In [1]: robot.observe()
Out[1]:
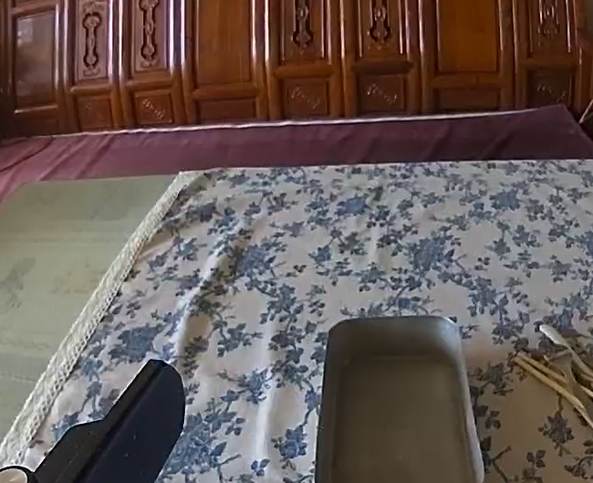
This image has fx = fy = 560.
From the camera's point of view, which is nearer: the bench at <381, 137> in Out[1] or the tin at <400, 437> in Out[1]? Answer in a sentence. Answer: The tin is the nearer one.
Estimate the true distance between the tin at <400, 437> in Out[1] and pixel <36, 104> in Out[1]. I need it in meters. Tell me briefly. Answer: About 1.75 m apart.
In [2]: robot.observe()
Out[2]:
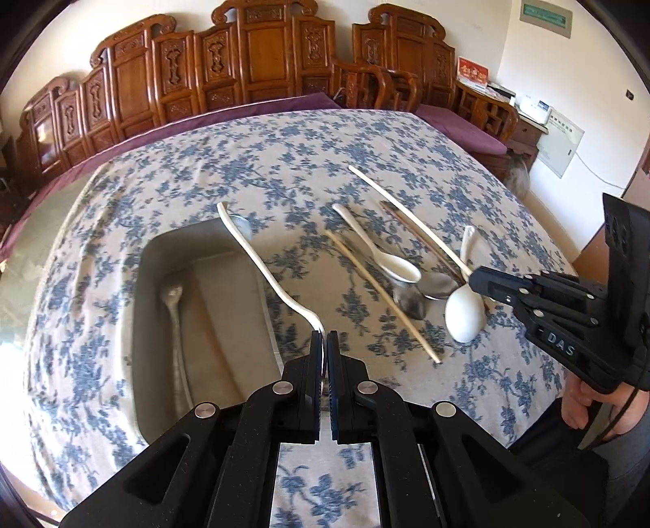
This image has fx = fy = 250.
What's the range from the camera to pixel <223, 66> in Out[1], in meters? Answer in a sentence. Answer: Pixel <223, 66> in Out[1] sits about 1.59 m away.
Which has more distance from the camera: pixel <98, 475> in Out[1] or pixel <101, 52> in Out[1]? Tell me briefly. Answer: Pixel <101, 52> in Out[1], by depth.
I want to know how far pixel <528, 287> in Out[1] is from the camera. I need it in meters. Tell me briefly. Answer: Depth: 0.61 m.
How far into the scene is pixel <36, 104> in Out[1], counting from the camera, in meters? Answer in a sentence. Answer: It's about 1.76 m away.
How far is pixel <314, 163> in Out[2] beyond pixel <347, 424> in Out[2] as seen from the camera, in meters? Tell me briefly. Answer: by 0.33 m
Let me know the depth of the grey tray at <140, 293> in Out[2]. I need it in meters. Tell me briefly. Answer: 0.19 m, roughly.
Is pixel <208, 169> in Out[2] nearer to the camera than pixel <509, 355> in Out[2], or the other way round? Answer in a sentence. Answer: The nearer one is pixel <509, 355> in Out[2].
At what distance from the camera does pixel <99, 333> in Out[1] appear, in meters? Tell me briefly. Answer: 0.63 m or so.
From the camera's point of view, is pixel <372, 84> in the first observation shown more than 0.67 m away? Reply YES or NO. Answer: YES
